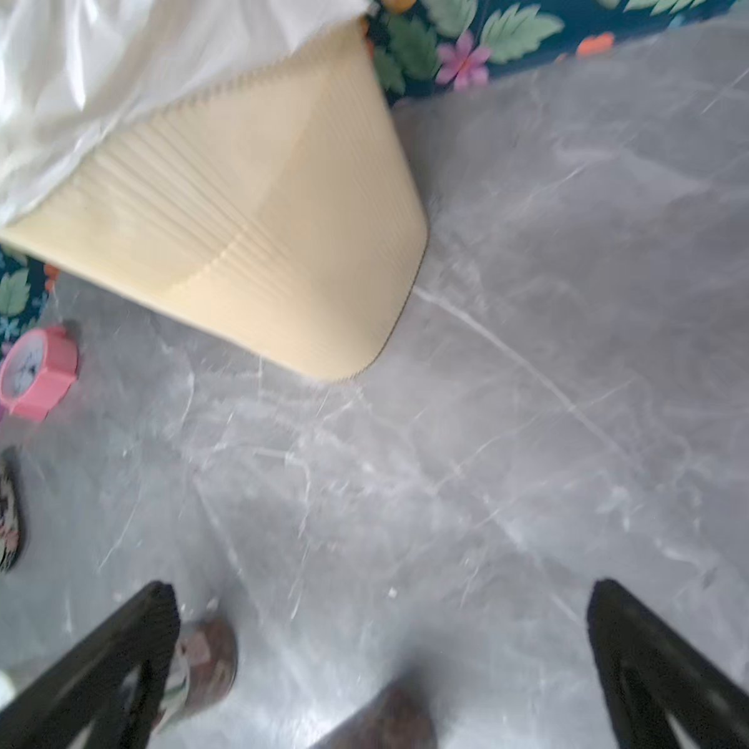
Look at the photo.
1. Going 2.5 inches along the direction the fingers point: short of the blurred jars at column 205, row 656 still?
yes
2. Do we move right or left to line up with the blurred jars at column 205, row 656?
left
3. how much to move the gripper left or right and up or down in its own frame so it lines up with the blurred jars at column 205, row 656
5.4 inches to the left, 10.3 inches down
